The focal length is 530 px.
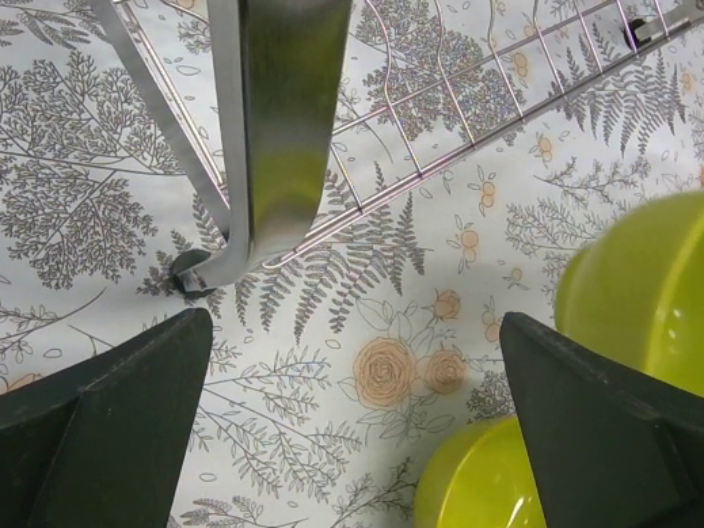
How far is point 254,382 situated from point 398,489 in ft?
0.347

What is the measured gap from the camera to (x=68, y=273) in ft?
0.780

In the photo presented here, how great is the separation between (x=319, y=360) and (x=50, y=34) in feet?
0.659

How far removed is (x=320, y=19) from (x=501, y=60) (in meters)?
0.310

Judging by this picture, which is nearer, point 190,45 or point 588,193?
point 190,45

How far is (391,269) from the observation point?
12.05 inches

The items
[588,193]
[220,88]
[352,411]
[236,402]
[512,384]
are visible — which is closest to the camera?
[220,88]

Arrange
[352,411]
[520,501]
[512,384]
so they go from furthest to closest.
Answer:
[520,501]
[352,411]
[512,384]

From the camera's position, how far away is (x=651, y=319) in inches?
6.70

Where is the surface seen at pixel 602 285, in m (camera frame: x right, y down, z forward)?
(0.090, 0.008, 0.189)

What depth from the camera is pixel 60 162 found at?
23.9cm

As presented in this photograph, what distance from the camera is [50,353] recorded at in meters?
0.233

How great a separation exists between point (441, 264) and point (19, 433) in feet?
0.886

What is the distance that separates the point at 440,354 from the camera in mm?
317

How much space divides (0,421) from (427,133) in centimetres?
28.5

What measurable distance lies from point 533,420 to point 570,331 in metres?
0.089

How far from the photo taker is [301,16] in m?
0.074

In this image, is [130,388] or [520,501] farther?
[520,501]

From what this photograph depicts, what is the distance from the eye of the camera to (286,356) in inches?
10.92

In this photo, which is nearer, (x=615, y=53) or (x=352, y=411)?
(x=352, y=411)

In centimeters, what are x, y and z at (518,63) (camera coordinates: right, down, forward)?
(11.3, -13.6, 35.7)

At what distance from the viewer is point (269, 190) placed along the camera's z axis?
0.338 ft

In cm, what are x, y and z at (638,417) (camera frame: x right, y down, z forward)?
(4.2, 2.2, 7.7)
